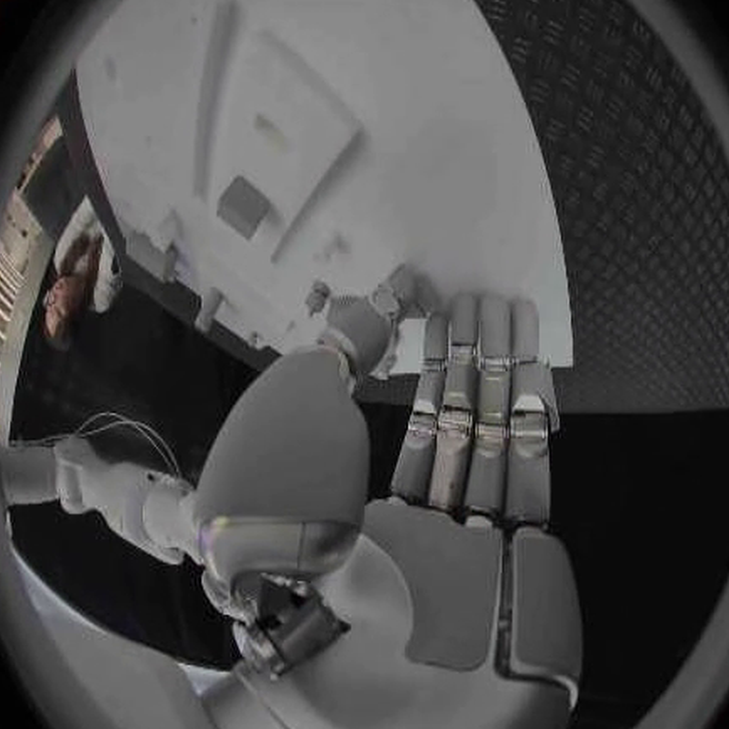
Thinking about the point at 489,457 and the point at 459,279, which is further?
the point at 459,279

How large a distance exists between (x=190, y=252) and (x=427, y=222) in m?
0.22

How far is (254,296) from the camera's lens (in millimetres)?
203

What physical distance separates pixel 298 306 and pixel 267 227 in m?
0.09

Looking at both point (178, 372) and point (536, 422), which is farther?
point (178, 372)

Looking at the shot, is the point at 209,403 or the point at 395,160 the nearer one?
the point at 395,160

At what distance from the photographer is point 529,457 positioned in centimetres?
7.0

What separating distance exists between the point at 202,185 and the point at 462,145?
14.2 centimetres

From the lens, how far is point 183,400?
97.6 centimetres

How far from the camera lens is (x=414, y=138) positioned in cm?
6.5

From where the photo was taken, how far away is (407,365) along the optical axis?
219 millimetres

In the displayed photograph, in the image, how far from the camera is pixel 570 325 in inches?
3.83

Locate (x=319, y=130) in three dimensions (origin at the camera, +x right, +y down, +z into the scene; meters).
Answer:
(-0.017, -0.068, 0.065)

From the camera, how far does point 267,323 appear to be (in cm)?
23.0

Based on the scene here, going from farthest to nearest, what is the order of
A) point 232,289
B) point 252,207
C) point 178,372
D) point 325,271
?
point 178,372
point 232,289
point 325,271
point 252,207

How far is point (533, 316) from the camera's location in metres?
0.09

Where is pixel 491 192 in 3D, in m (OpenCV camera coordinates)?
(0.047, -0.053, 0.069)

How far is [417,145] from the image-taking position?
0.220 ft

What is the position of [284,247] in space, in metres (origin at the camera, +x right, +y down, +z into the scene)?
(-0.054, -0.062, 0.141)

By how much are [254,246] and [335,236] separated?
0.07m

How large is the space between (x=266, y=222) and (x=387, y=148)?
0.08m

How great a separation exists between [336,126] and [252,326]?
228 millimetres

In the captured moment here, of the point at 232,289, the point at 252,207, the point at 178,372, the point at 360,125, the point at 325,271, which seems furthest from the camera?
the point at 178,372
